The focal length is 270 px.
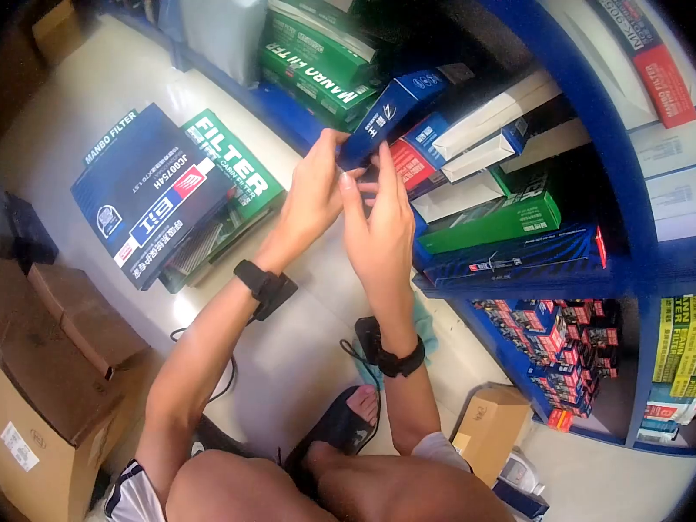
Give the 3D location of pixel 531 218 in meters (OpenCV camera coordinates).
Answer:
(0.237, -0.058, 0.285)

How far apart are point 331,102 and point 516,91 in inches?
11.44

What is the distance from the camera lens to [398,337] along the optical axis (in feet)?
0.926

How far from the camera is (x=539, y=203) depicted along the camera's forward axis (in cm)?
26.3

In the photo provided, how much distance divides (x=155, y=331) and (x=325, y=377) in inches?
14.82

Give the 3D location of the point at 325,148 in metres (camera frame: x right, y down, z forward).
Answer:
(-0.025, -0.127, 0.281)

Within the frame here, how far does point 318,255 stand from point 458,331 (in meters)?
0.424

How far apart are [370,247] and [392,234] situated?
0.086 ft

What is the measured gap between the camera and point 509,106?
199 millimetres

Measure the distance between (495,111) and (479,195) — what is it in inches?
7.91

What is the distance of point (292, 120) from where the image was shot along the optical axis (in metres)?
0.488

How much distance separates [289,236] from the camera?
29.8 centimetres

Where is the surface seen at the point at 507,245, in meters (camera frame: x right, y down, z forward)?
(0.227, -0.024, 0.332)

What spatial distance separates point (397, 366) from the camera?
0.299m

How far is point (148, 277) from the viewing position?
0.968 feet

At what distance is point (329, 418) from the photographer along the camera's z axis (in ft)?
1.682

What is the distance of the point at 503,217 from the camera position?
335 mm

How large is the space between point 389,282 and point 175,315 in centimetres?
43.3
